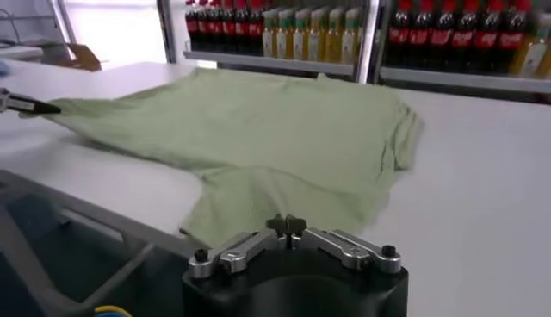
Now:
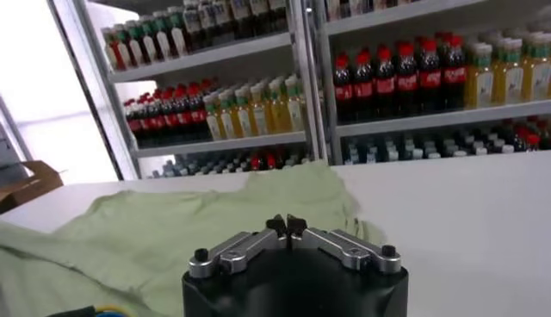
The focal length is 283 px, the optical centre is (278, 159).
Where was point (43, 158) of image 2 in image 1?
[87, 44]
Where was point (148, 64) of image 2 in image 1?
out of view
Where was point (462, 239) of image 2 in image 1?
[477, 139]
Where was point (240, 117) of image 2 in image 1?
[294, 39]
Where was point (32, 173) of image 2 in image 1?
[74, 57]
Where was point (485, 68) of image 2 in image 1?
[541, 40]
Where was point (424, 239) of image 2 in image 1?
[449, 135]
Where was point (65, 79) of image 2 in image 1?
out of view
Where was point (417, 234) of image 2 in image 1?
[445, 132]
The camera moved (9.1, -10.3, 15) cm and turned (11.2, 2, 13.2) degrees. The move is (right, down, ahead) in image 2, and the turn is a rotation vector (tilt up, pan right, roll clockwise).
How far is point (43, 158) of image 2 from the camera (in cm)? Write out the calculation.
Match in image 1: (87, 44)
Lens distortion: small
With the camera's turn undone = (87, 44) rotated by (-11.2, -2, -13.2) degrees = (66, 148)
Disparity in x = 66 − 43 = 23 px
Pixels from centre = 66 − 278 = -212 px
Depth = (focal length × move right − pixels from centre × move ahead) / disparity = (283 × 9.1 − (-212) × 15) / 23 = (2575.3 − (-3180)) / 23 = 5755.3 / 23 = 250.2 cm
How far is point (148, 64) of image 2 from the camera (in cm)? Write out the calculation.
Match in image 1: out of view, so can't triangulate
Depth ≈ 123.3 cm
